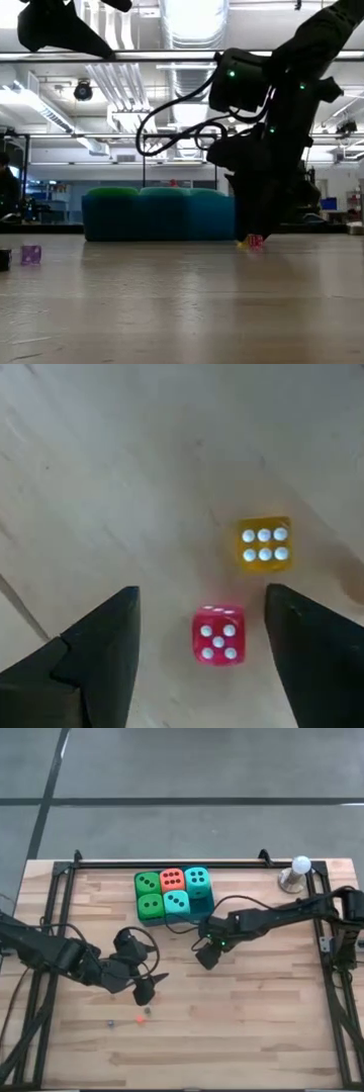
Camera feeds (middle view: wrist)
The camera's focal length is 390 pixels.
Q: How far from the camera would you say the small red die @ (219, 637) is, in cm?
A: 10
